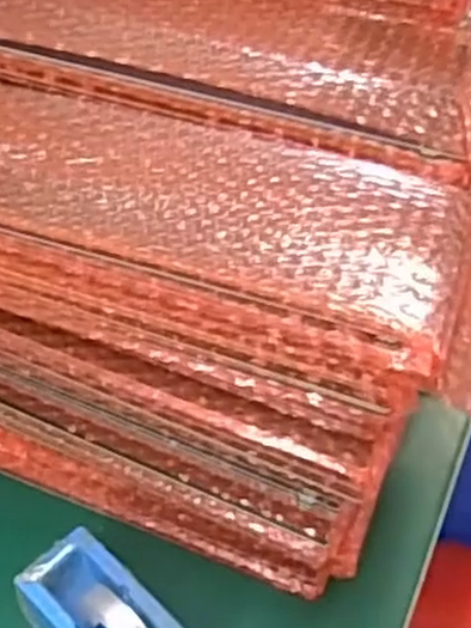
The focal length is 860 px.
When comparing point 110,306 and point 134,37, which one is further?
point 134,37

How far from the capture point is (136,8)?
0.473m

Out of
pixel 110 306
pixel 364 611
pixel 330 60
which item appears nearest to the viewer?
pixel 110 306

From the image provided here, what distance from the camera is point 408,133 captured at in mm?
413

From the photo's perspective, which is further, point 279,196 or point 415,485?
point 415,485

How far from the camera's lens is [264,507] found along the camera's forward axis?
444 mm

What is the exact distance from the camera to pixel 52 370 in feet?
1.416

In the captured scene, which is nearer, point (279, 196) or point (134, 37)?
point (279, 196)

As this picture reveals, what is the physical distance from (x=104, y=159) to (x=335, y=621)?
0.289 metres

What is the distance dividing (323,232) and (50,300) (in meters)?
0.127

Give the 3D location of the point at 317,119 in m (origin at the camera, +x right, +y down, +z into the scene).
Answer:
(0.039, -0.094, 0.420)

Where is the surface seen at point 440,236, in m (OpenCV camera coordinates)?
(0.087, -0.033, 0.376)

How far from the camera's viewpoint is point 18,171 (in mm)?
401

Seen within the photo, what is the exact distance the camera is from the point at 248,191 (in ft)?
1.296

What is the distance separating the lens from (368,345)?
0.346 m

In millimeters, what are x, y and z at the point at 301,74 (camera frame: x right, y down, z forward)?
(33, -120, 435)

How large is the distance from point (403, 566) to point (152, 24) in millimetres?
337

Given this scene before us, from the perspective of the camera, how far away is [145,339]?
384 millimetres

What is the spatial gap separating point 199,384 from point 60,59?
0.612 feet

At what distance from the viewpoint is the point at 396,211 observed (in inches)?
15.22

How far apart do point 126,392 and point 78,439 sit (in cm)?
7.2

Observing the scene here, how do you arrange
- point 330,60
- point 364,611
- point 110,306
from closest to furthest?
point 110,306
point 330,60
point 364,611

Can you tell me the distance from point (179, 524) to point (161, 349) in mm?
167
